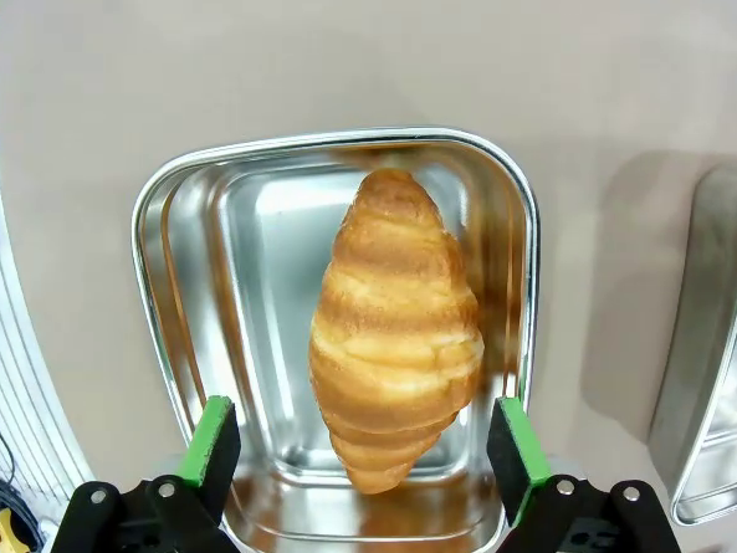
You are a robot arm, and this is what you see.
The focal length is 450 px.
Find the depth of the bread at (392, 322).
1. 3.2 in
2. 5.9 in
2
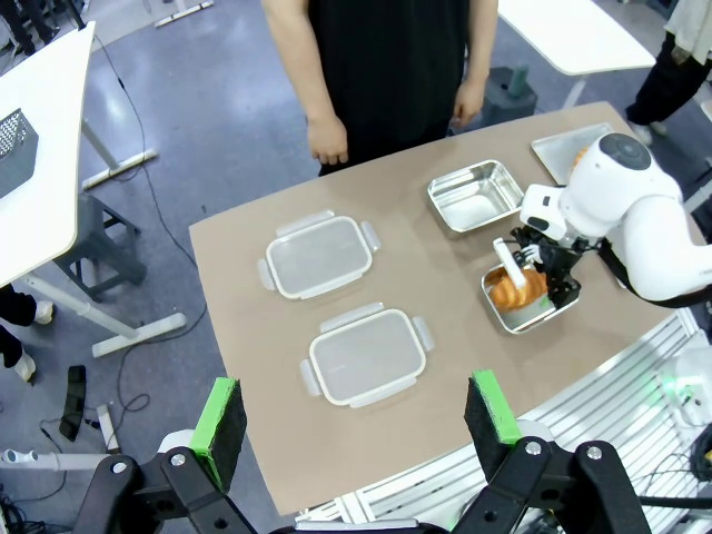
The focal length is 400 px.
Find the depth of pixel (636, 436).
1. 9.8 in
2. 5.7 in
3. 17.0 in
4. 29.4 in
4
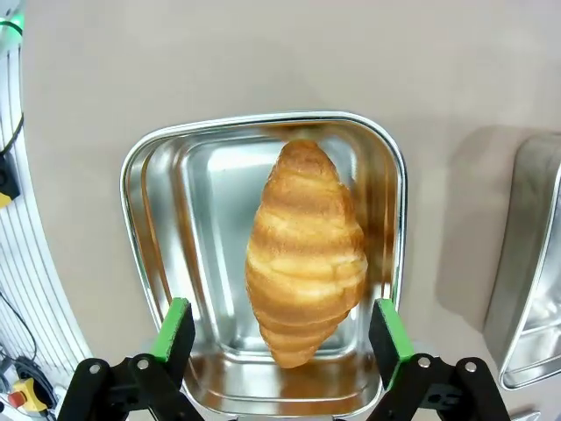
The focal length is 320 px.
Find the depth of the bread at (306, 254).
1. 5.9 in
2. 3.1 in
1
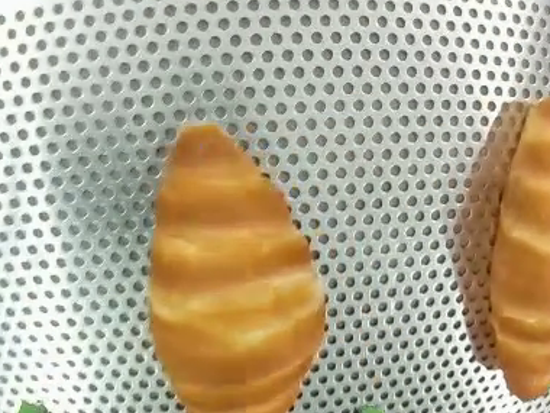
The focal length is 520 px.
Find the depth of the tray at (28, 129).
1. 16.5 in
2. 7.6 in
2
